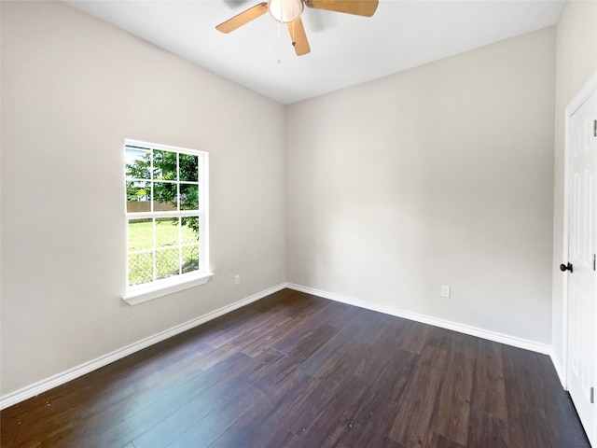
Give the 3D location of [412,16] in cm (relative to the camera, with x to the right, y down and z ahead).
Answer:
(91, -165, 204)

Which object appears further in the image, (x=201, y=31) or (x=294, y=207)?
(x=294, y=207)

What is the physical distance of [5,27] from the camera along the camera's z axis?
1.67m

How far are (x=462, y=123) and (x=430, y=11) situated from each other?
41.5 inches

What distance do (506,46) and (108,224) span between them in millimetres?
3851

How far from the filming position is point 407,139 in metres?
2.89

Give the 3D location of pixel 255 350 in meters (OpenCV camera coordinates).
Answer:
(-0.40, 1.16, 2.36)

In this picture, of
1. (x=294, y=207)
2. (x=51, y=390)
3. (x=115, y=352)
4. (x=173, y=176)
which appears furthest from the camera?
(x=294, y=207)

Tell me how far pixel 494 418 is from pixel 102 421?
2.44 meters

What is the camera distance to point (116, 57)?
2.17m

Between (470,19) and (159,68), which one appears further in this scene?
(159,68)

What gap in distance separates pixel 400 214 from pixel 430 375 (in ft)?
5.33

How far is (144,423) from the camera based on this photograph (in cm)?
158

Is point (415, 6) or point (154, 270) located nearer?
point (415, 6)

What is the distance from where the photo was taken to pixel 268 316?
120 inches

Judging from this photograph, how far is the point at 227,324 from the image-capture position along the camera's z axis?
2867 mm

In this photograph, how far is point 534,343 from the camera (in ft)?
7.57

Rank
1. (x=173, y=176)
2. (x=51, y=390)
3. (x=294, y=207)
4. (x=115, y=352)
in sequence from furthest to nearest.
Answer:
(x=294, y=207)
(x=173, y=176)
(x=115, y=352)
(x=51, y=390)

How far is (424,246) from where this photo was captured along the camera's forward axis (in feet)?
9.28

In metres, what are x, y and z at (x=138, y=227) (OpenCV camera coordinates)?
(-1.52, 0.03, 2.44)

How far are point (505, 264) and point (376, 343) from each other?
4.65ft

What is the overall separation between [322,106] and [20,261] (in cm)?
341

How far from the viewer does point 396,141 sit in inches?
116
